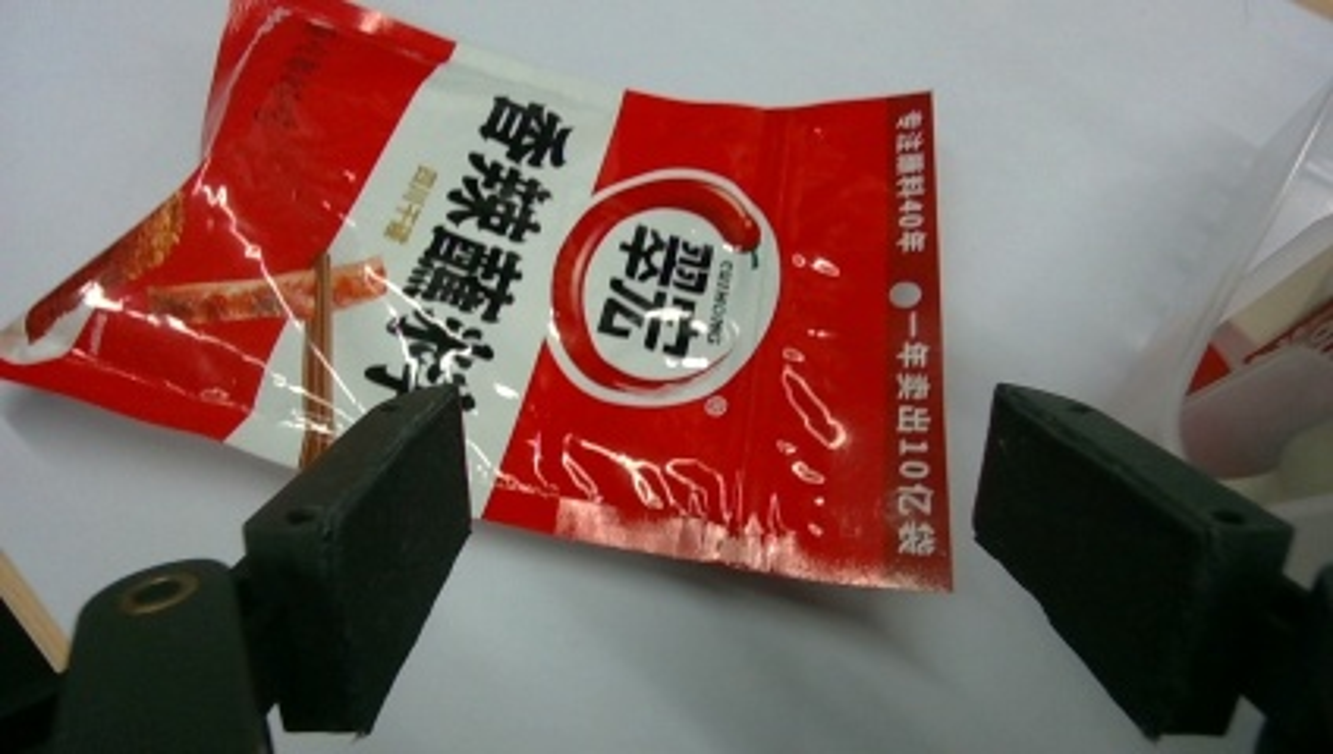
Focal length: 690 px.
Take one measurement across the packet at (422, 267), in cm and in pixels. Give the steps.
Real span ≈ 19.2 cm
Endpoints: (143, 223), (941, 349)
Apparent span = √((941 − 143)² + (349 − 223)²) = 808 px
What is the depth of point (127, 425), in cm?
15.9
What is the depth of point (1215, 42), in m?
0.29
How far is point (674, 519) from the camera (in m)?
0.15
